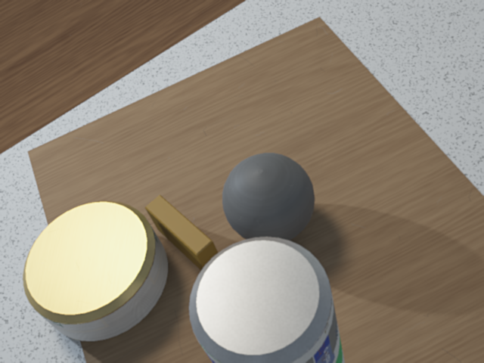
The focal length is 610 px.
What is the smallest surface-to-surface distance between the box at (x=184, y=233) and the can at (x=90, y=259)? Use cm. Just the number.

0.4

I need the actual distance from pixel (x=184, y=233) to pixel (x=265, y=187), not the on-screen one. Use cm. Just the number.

6.1

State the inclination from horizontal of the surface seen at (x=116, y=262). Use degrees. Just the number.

0

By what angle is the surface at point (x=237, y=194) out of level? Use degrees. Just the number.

38

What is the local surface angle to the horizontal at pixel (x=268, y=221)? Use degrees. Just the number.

63

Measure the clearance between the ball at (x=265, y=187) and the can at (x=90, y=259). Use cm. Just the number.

4.5

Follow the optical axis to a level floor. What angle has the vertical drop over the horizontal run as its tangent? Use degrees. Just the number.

52

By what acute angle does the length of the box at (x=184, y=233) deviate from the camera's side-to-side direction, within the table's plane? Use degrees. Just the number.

47

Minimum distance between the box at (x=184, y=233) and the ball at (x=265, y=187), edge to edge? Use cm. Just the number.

1.5

